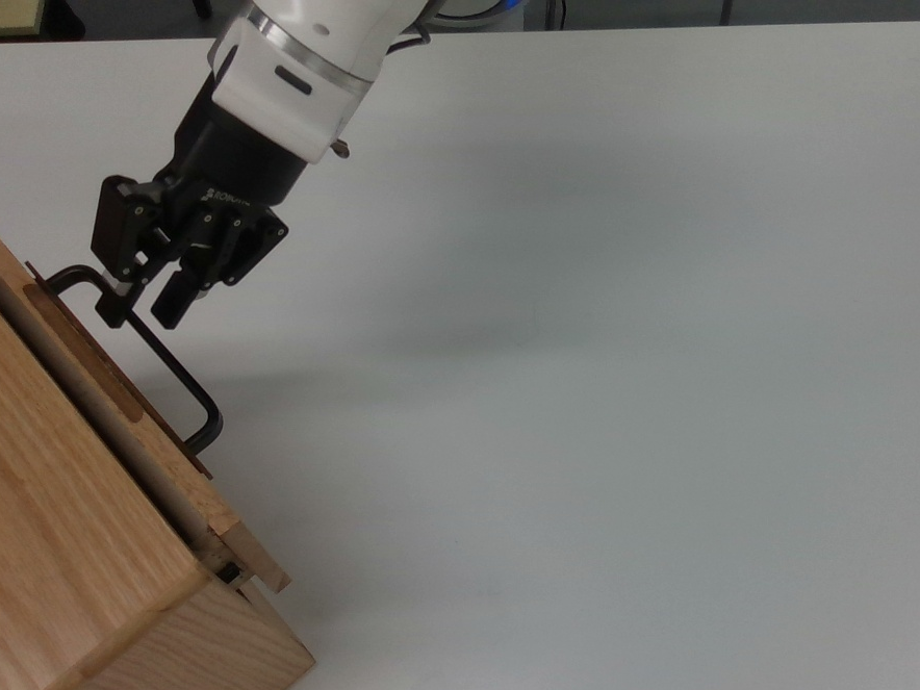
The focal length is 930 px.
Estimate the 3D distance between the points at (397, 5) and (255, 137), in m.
0.113
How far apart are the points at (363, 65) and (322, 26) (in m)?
0.033
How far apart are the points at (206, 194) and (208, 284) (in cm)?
8.3
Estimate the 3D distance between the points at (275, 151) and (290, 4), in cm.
8.5
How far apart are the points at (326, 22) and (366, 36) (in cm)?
2.5
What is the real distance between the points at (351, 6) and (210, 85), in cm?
10.1
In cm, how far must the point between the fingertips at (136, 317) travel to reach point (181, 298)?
3.2
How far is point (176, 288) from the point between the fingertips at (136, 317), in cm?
3.3
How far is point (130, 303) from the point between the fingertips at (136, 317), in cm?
3.5
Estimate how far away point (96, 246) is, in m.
0.568
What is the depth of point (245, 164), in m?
0.552
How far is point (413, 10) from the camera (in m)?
0.538
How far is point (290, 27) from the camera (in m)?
0.514
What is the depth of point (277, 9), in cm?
51.3
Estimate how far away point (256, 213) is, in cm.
62.2
